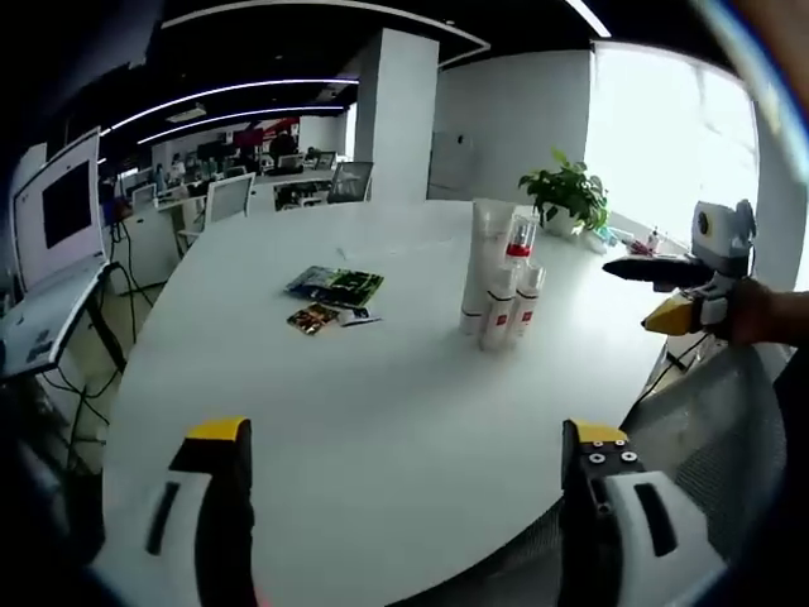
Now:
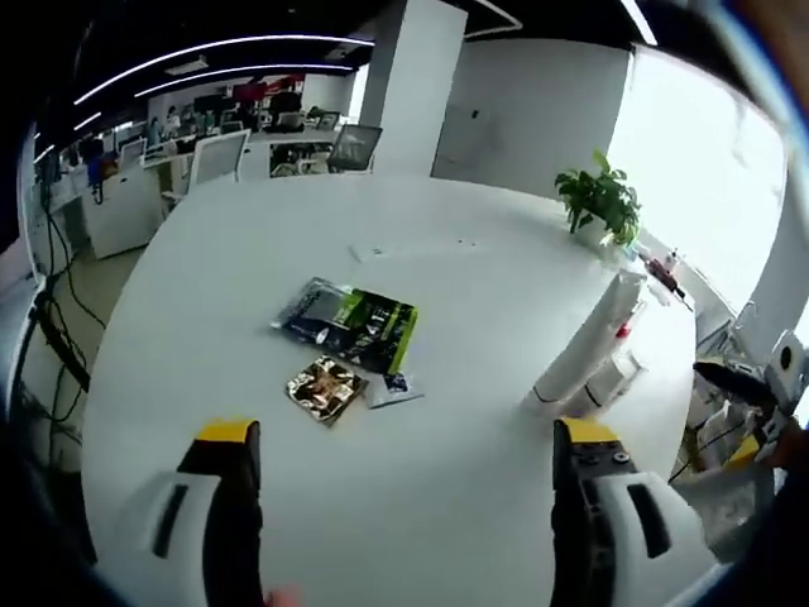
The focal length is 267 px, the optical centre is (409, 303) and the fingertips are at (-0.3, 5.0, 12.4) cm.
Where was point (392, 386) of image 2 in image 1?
[358, 314]
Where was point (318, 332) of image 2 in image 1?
[312, 292]
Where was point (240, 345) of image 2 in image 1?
[256, 308]
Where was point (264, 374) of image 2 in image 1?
[273, 317]
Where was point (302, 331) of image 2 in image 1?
[302, 292]
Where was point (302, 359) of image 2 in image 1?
[300, 306]
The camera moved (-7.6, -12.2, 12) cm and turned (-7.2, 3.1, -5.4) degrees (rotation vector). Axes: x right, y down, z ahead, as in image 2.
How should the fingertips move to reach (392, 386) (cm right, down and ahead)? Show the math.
In image 1: (358, 314)
Lens distortion: small
With the camera's turn undone = (358, 314) rotated by (7.2, -3.1, 5.4) degrees = (343, 275)
Parallax in y = 275 - 386 = -111 px
Pixels from centre = 275 - 303 = -28 px
Depth = (focal length × move down - pixels from centre × move ahead) / parallax = (267 × (-12.2) - (-28) × 12) / (-111) = (-3257.4 - (-336)) / (-111) = -2921.4 / (-111) = 26.3 cm
Right of the camera ≈ -1.7 cm
Down from the camera ≈ 8.5 cm
Offset = (right, down, depth) - fingertips = (-1.7, 8.5, 26.3) - (-0.3, 5.0, 12.4) = (-1.4, 3.5, 13.9) cm
If I closed now, would that point be between the fingertips? no
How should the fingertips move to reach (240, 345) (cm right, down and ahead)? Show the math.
In image 1: (256, 308)
Lens distortion: too large to triangulate
Depth by eye ≈ 25.7 cm
Right of the camera ≈ -19.2 cm
Down from the camera ≈ 4.9 cm
Offset = (right, down, depth) - fingertips = (-19.2, 4.9, 25.7) - (-0.3, 5.0, 12.4) = (-18.9, -0.1, 13.3) cm
If I closed now, would that point be between the fingertips? no
